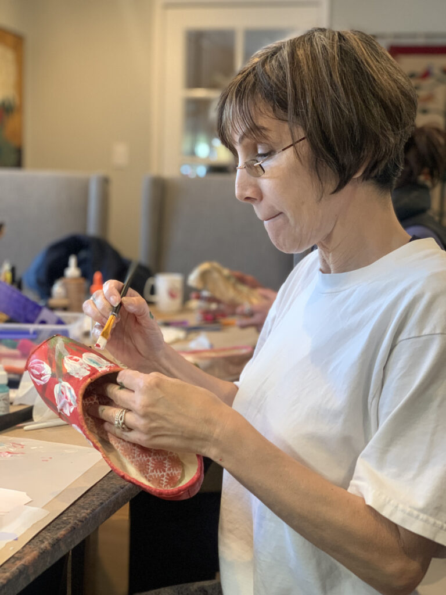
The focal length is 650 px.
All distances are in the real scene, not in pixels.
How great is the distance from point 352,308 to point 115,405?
1.05 feet

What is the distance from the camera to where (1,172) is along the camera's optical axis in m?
2.78

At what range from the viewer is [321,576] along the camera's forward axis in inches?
30.8

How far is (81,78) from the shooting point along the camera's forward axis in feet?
14.0

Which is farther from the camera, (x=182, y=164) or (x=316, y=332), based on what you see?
(x=182, y=164)

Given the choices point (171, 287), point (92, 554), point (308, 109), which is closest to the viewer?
point (308, 109)

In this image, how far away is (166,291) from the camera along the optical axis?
212 centimetres

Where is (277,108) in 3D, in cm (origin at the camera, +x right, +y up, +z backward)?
(7, 23, -79)

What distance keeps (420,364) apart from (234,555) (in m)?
0.40

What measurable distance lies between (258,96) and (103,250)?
145 cm

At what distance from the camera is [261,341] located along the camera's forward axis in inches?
42.1

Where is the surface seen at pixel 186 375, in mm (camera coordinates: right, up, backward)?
(-58, -124, -1030)

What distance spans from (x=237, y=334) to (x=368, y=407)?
105 cm

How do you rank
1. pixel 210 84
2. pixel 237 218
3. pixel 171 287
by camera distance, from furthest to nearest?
pixel 210 84 > pixel 237 218 > pixel 171 287

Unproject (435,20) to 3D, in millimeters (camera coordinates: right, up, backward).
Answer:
(1294, 1686, -3938)

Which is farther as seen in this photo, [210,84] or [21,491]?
[210,84]

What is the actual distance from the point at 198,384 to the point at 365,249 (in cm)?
36

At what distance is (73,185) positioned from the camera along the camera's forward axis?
2.77 m

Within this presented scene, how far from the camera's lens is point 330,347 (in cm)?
82

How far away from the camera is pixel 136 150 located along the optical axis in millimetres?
4258

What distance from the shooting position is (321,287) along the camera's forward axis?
0.89m

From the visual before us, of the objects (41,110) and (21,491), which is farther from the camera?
(41,110)

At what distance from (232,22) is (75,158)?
4.41 feet
